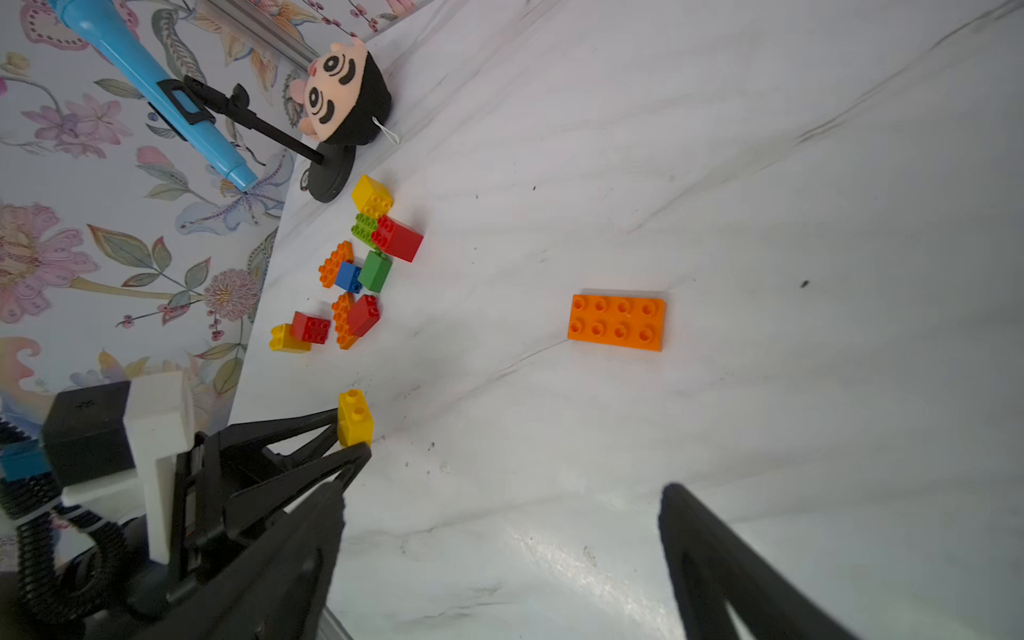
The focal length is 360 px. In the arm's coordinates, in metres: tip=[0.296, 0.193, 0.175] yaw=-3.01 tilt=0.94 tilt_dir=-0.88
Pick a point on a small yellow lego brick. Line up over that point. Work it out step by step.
Small yellow lego brick: at (353, 412)
Spot straight below the gripper: (655, 461)
Gap right in the picture: about -0.159 m
Gap up in the picture: about 0.025 m
Picture right, in the arm's axes = (cos(yaw), sin(yaw)) = (cos(-3.01), sin(-3.01)) = (-0.991, -0.131)
Picture up, in the arm's axes = (-sin(yaw), cos(yaw)) = (0.131, -0.991)
Move = gap right * picture right + gap up * picture up = -0.159 * (-0.991, -0.131) + 0.025 * (0.131, -0.991) = (0.161, -0.004) m
New position = tip + move = (0.296, 0.193) + (0.161, -0.004) = (0.457, 0.189) m
Distance to move = sqrt(0.161^2 + (-0.004)^2) = 0.161 m
Lined up before the move (within 0.02 m)? 0.161 >= 0.02, so no
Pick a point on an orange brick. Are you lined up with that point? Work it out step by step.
Orange brick: at (606, 321)
Spot straight below the gripper: (655, 461)
Gap right in the picture: about -0.021 m
Gap up in the picture: about 0.084 m
Picture right, in the arm's axes = (cos(yaw), sin(yaw)) = (cos(-3.01), sin(-3.01)) = (-0.991, -0.131)
Picture up, in the arm's axes = (-sin(yaw), cos(yaw)) = (0.131, -0.991)
Move = gap right * picture right + gap up * picture up = -0.021 * (-0.991, -0.131) + 0.084 * (0.131, -0.991) = (0.032, -0.080) m
New position = tip + move = (0.296, 0.193) + (0.032, -0.080) = (0.328, 0.113) m
Distance to move = sqrt(0.032^2 + (-0.080)^2) = 0.086 m
Lined up (within 0.02 m)? 0.086 >= 0.02, so no
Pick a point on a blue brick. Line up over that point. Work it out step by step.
Blue brick: at (346, 281)
Spot straight below the gripper: (655, 461)
Gap right in the picture: about -0.342 m
Gap up in the picture: about 0.175 m
Picture right, in the arm's axes = (cos(yaw), sin(yaw)) = (cos(-3.01), sin(-3.01)) = (-0.991, -0.131)
Picture up, in the arm's axes = (-sin(yaw), cos(yaw)) = (0.131, -0.991)
Move = gap right * picture right + gap up * picture up = -0.342 * (-0.991, -0.131) + 0.175 * (0.131, -0.991) = (0.362, -0.129) m
New position = tip + move = (0.296, 0.193) + (0.362, -0.129) = (0.658, 0.064) m
Distance to move = sqrt(0.362^2 + (-0.129)^2) = 0.384 m
Lined up before the move (within 0.02 m)? 0.384 >= 0.02, so no
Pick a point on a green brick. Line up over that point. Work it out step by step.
Green brick: at (378, 265)
Spot straight below the gripper: (655, 461)
Gap right in the picture: about -0.280 m
Gap up in the picture: about 0.181 m
Picture right, in the arm's axes = (cos(yaw), sin(yaw)) = (cos(-3.01), sin(-3.01)) = (-0.991, -0.131)
Picture up, in the arm's axes = (-sin(yaw), cos(yaw)) = (0.131, -0.991)
Move = gap right * picture right + gap up * picture up = -0.280 * (-0.991, -0.131) + 0.181 * (0.131, -0.991) = (0.301, -0.143) m
New position = tip + move = (0.296, 0.193) + (0.301, -0.143) = (0.597, 0.050) m
Distance to move = sqrt(0.301^2 + (-0.143)^2) = 0.333 m
Lined up before the move (within 0.02 m)? 0.333 >= 0.02, so no
